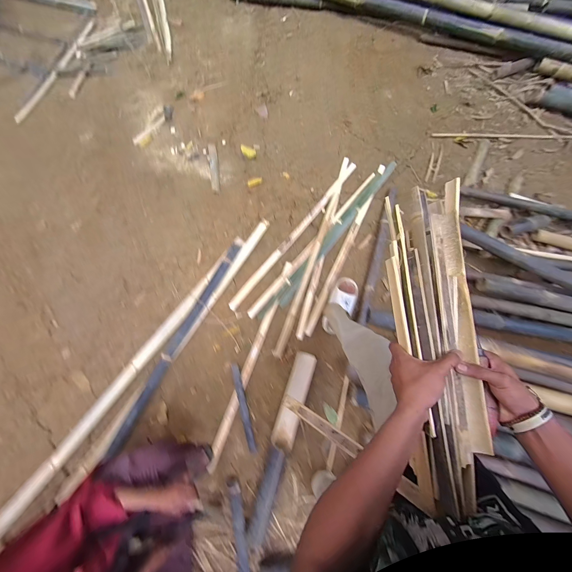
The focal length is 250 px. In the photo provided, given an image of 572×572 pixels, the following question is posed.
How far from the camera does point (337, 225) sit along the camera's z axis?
1.325 metres

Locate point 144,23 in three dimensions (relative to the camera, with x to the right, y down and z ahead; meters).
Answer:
(-0.998, -1.852, 1.754)

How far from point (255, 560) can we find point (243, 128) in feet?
7.117

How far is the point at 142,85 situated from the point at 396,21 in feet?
5.795

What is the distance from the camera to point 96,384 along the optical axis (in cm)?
124.2

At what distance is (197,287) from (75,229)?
0.777 m

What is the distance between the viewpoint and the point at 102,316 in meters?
1.302

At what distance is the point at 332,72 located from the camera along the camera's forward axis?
1603 millimetres

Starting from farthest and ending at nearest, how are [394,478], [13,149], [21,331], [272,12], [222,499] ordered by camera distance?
[272,12] > [13,149] > [21,331] > [222,499] > [394,478]

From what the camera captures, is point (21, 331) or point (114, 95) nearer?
point (21, 331)

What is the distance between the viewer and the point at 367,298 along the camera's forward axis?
3.923 ft

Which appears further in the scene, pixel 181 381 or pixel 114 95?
pixel 114 95

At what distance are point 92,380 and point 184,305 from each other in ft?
1.912

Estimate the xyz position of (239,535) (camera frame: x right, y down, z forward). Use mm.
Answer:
(-203, 1097, 1096)

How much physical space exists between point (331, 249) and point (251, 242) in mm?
421

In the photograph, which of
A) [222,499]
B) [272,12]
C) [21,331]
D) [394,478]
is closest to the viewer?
[394,478]

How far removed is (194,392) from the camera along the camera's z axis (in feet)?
4.035

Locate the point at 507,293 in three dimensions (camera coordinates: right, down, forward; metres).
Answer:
(1.023, 0.034, 1.147)

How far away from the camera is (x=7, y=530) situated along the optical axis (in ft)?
3.720

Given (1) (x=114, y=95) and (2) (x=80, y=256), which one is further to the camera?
(1) (x=114, y=95)

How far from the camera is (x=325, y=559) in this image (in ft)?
0.903

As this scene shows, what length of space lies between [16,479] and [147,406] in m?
0.695

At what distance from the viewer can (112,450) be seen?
1.161 metres
